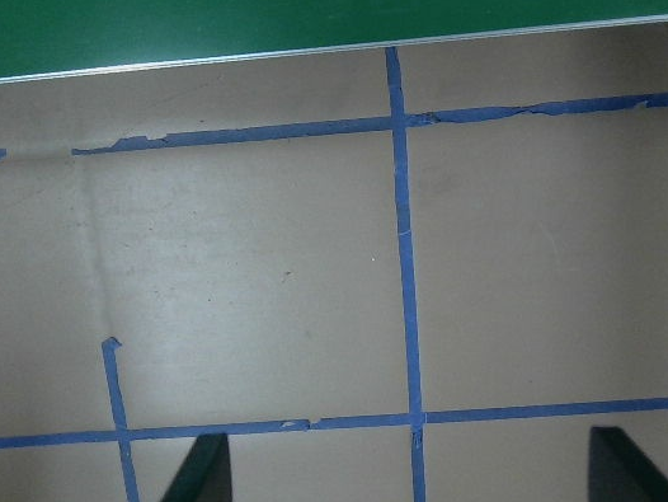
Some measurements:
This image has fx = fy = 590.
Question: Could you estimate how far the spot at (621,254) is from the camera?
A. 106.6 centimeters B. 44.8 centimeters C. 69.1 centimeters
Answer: B.

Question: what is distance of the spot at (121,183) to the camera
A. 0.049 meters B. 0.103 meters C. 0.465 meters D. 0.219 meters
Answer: C.

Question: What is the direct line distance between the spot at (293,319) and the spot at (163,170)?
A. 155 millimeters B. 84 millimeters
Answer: A.

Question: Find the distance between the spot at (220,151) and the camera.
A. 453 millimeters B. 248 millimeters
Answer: A.

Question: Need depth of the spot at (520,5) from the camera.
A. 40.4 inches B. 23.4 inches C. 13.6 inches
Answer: C.

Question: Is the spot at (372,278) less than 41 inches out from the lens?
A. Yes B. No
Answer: A.

